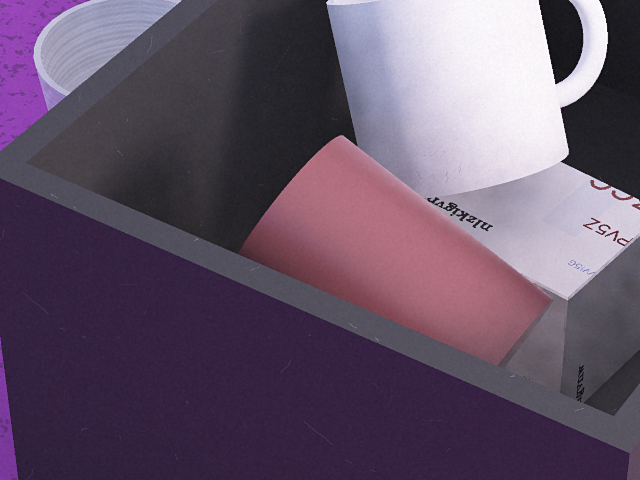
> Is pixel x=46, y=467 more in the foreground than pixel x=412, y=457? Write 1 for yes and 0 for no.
0
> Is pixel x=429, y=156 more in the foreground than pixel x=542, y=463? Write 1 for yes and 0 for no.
0
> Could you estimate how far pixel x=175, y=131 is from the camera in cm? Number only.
93
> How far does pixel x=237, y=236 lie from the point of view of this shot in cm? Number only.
100
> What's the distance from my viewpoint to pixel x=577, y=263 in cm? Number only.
94
